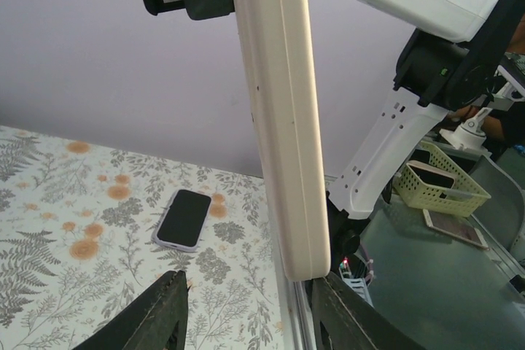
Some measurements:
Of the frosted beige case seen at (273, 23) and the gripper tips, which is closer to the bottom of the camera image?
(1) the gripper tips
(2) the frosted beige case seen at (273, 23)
(1)

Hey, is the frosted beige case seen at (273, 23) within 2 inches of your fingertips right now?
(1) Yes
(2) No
(2)

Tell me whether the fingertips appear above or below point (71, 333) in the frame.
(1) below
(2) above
(2)

